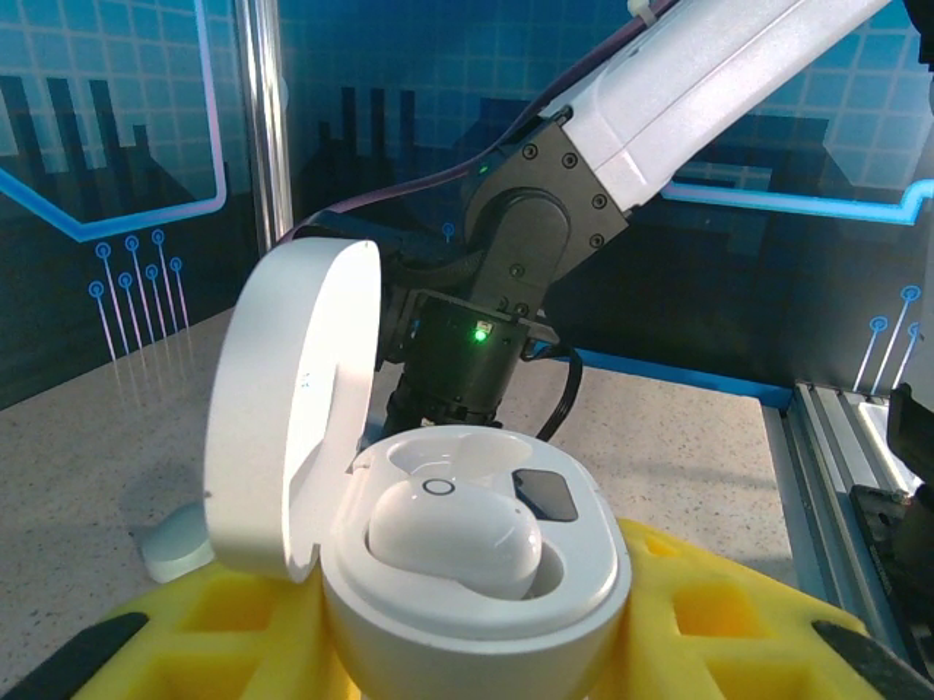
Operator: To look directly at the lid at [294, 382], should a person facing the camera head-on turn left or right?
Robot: Right
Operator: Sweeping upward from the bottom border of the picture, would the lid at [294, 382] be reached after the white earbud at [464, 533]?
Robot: Yes
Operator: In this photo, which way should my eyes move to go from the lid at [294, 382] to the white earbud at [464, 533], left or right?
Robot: Right
